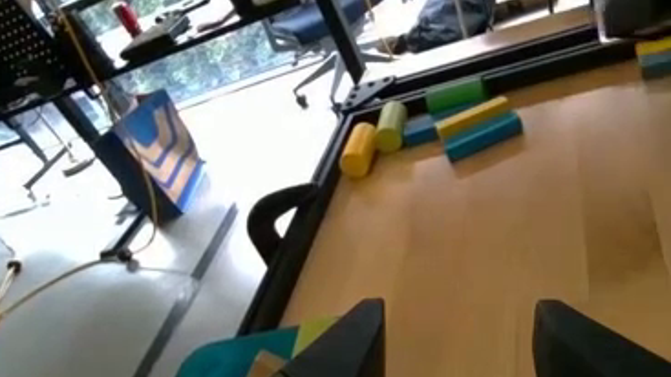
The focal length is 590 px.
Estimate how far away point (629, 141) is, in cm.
48.4
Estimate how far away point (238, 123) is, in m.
3.498
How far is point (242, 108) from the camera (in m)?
3.547
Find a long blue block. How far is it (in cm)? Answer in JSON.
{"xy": [501, 129], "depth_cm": 55.0}
